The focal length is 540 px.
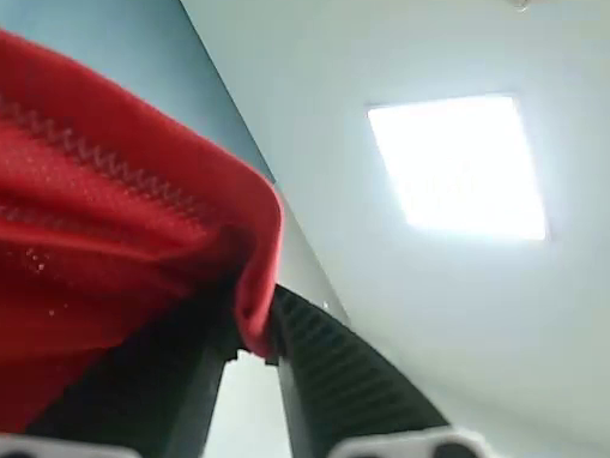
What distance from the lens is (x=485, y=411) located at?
122.06 inches

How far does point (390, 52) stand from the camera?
189.3 cm

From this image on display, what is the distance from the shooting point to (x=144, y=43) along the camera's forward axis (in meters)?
2.252

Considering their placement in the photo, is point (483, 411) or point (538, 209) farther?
point (483, 411)

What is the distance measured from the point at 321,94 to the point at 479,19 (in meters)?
0.744

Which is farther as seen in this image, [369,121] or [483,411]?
[483,411]

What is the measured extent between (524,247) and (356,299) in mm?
1197

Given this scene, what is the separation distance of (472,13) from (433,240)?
1.053 m

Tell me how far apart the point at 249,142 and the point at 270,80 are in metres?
0.446

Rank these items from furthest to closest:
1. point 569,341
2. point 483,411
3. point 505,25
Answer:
point 483,411
point 569,341
point 505,25

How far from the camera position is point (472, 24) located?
65.29 inches

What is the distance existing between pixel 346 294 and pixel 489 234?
3.728 ft

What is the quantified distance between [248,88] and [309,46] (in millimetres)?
469

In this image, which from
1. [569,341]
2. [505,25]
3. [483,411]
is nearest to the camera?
[505,25]

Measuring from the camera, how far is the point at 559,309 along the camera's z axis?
226.3 cm

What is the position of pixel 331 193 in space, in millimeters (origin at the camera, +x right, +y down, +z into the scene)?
(128, -172, 2620)

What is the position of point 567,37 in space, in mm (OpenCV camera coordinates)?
(732, -534, 1526)

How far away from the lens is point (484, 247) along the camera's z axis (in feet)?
7.444

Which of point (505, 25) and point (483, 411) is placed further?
point (483, 411)

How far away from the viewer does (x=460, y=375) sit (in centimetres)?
302.6

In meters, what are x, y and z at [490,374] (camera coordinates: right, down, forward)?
(0.955, 0.748, 2.852)

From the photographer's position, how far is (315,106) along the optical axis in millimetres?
2283

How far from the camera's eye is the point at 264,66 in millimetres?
2306
